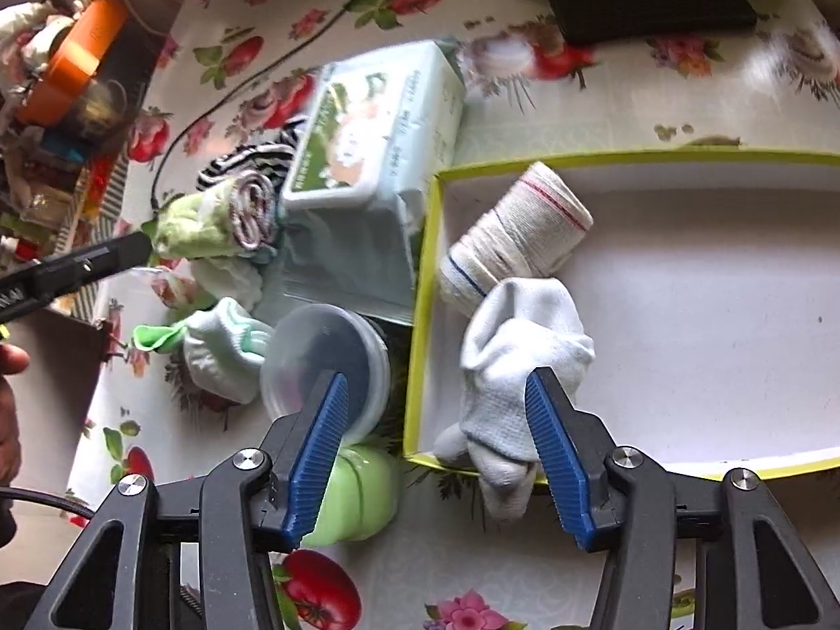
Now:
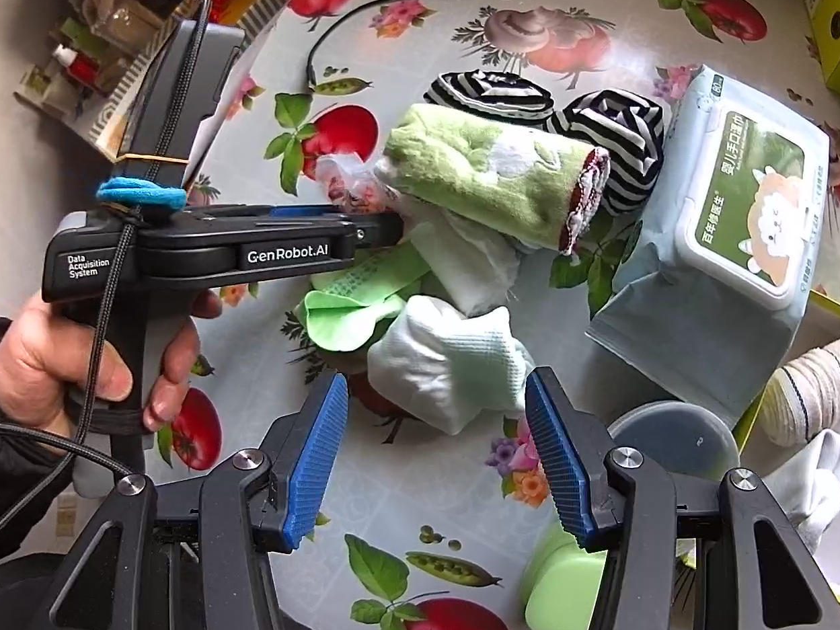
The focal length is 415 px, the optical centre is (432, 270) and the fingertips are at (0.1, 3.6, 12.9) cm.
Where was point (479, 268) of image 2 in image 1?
[229, 282]
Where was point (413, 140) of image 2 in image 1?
[168, 225]
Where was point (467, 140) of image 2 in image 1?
[193, 209]
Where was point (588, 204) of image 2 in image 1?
[255, 211]
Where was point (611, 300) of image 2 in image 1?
[285, 263]
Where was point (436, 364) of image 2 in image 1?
[200, 348]
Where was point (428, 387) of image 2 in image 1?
[203, 366]
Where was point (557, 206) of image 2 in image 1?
[227, 223]
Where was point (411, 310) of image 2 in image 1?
[186, 321]
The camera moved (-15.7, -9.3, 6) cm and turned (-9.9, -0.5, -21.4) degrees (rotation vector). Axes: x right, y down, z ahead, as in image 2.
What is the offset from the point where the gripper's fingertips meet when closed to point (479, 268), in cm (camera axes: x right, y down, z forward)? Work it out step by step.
Same point in image 1: (229, 282)
Lens distortion: too large to triangulate
Depth by eye ≈ 21.7 cm
Right of the camera = (x - centre x) × depth / focal length = (479 - 432) × 21.7 / 415 = 2.5 cm
Down from the camera = (y - centre y) × depth / focal length = (268 - 270) × 21.7 / 415 = -0.1 cm
From the fingertips = (right, down, depth) - fingertips = (2.5, -0.1, 21.7) - (0.1, 3.6, 12.9) = (2.4, -3.7, 8.8) cm
Between the fingers? no
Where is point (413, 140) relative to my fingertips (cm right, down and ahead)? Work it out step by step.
Same point in image 1: (168, 225)
Lens distortion: too large to triangulate
Depth by eye ≈ 20.5 cm
Right of the camera ≈ -1.0 cm
Down from the camera ≈ -6.7 cm
From the fingertips = (right, down, depth) - fingertips = (-1.0, -6.7, 20.5) - (0.1, 3.6, 12.9) = (-1.1, -10.3, 7.6) cm
Between the fingers? no
